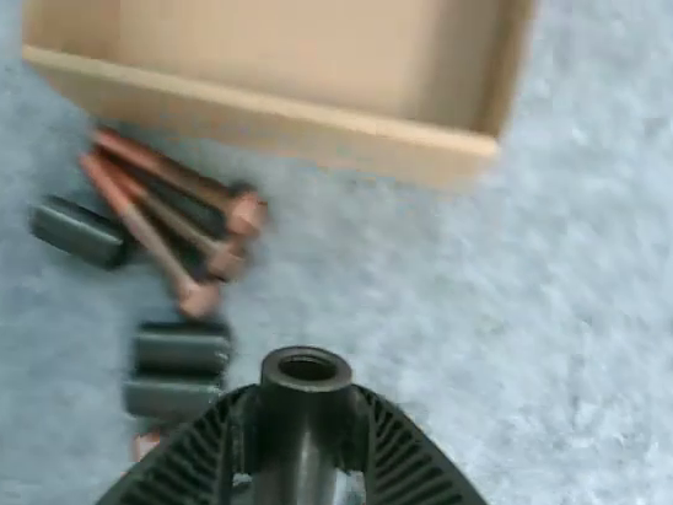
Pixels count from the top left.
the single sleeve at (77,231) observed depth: 21 cm
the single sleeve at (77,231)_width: 2 cm
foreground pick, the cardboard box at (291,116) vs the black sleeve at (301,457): the black sleeve
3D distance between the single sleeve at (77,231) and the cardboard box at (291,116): 10 cm
